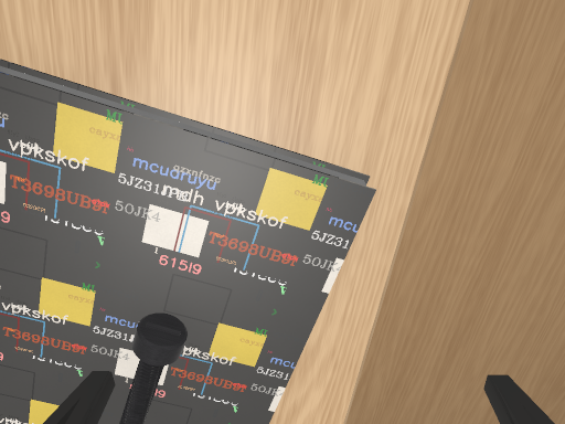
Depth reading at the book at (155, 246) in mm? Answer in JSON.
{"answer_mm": 157}
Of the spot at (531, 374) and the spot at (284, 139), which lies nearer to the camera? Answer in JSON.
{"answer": "spot at (284, 139)"}
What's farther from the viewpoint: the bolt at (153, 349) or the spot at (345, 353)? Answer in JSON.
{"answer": "spot at (345, 353)"}
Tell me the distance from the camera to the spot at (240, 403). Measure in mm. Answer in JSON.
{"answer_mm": 193}
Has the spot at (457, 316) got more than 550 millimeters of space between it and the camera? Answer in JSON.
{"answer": true}
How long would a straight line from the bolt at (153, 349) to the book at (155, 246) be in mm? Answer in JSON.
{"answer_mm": 37}
